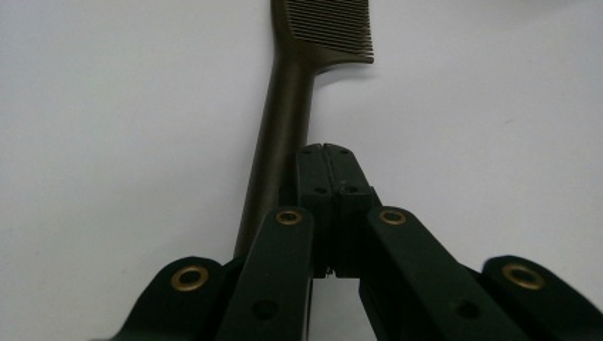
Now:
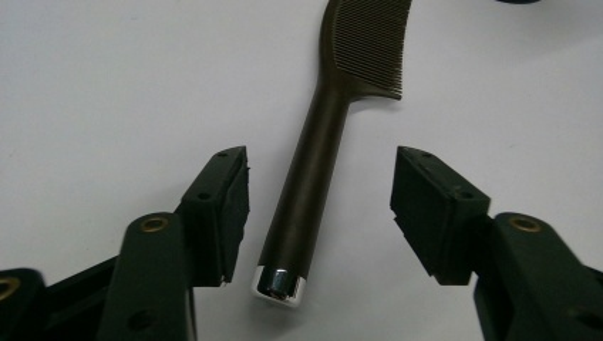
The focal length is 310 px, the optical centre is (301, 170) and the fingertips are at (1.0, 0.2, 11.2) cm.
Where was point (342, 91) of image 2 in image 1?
[303, 64]
